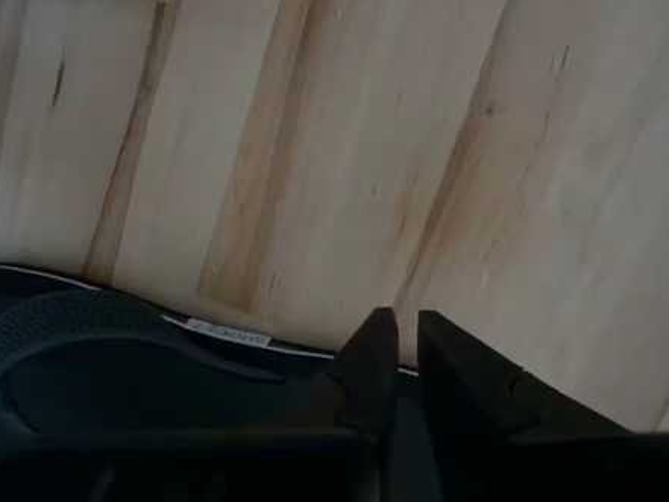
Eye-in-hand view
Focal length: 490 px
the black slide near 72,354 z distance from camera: 19.7 centimetres
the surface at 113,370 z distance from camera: 20.8 centimetres
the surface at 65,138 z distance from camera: 23.9 centimetres
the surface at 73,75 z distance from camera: 23.3 centimetres
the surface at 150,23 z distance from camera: 22.4 centimetres
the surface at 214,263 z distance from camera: 23.9 centimetres
